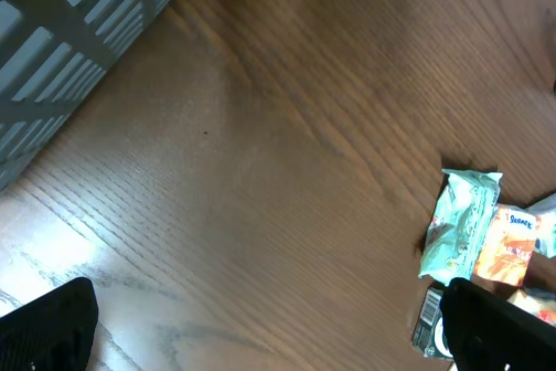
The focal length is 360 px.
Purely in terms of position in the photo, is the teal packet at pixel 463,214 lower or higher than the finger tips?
higher

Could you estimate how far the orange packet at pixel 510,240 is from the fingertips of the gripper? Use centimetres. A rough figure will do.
35 centimeters

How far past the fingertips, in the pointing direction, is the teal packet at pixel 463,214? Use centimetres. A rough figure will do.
21 centimeters

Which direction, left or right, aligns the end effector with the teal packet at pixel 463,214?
right

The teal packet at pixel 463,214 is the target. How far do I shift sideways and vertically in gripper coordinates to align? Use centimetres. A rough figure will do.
18 centimeters to the right and 11 centimeters down

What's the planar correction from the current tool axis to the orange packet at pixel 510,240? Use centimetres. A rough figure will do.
24 centimeters to the right and 14 centimeters down

